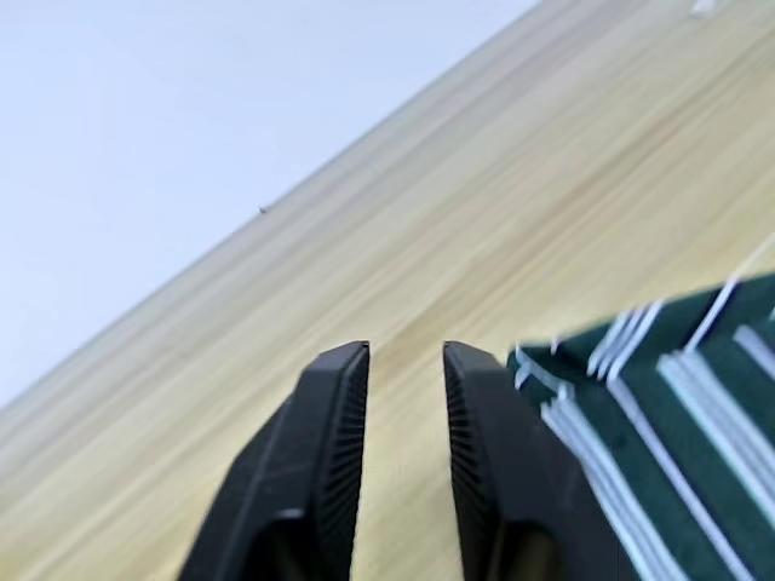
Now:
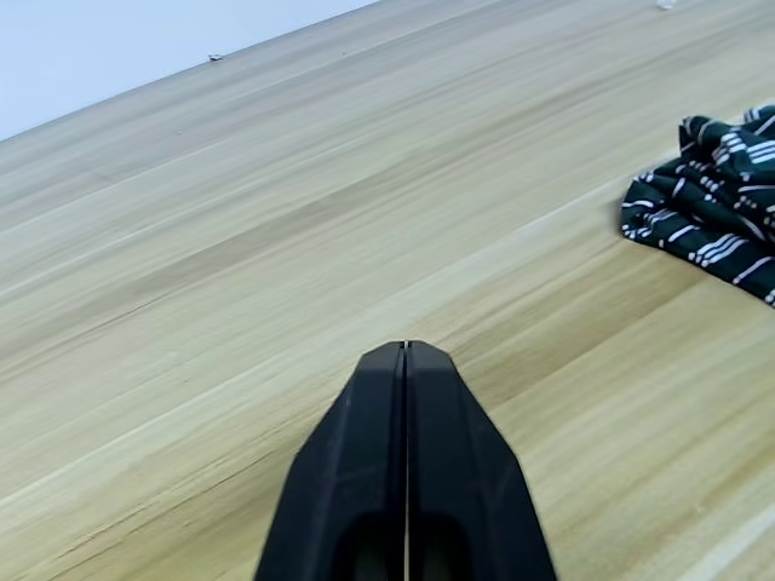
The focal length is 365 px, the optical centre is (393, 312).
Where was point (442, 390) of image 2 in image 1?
on the gripper
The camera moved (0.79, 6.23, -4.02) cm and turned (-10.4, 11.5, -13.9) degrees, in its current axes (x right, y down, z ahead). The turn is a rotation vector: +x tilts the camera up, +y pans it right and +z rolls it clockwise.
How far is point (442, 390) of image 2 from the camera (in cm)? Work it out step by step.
In image 1: it moves with the camera, so can't triangulate
Depth ≈ 7.0 cm
